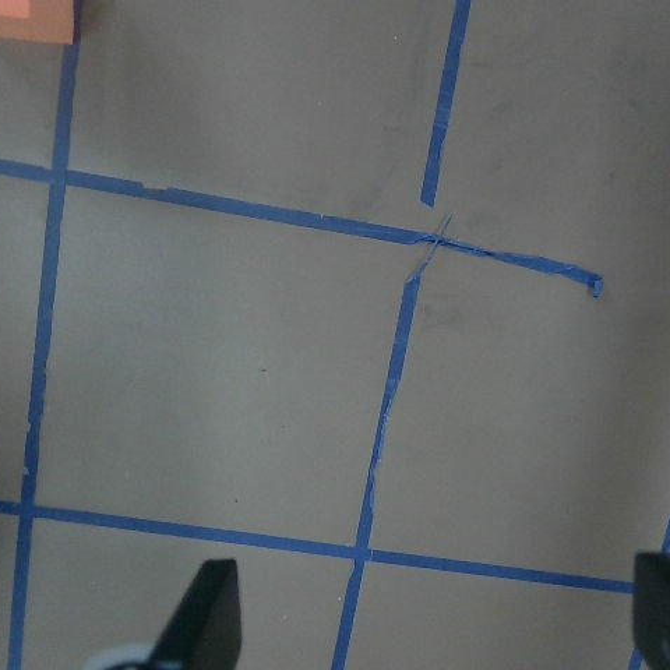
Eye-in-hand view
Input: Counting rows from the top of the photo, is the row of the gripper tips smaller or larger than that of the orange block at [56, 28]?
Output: The row number is larger for the gripper tips.
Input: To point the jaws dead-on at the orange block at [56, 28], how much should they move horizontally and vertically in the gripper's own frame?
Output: The move is 21.3 cm left and 22.0 cm up.
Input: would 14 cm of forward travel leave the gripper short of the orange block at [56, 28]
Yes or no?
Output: Yes.
